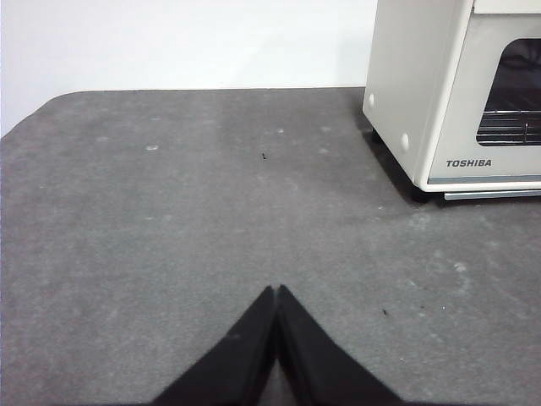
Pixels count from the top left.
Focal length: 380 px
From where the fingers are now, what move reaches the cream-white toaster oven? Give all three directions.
14.0 centimeters right, 4.7 centimeters up, 21.7 centimeters forward.
